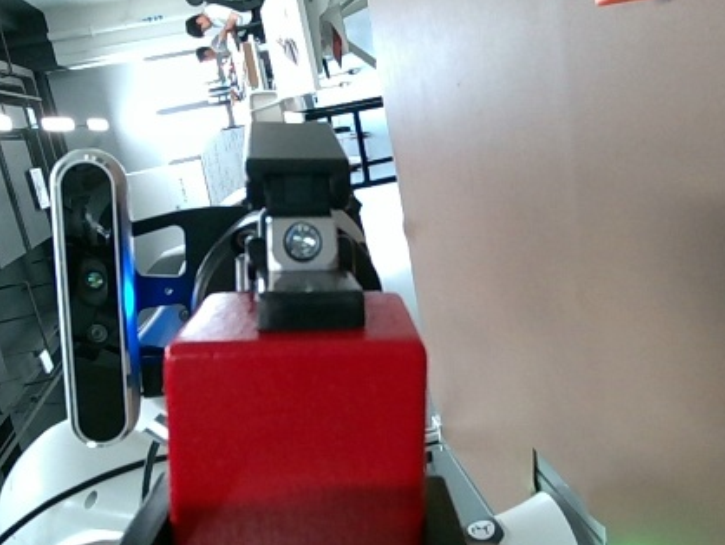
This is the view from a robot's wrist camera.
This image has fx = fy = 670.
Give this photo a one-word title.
Gripped
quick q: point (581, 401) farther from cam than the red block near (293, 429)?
yes
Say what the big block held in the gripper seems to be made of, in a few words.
Painted wood, by the look of it
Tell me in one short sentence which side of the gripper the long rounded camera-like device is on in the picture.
The camera-like device is to the left of the gripper.
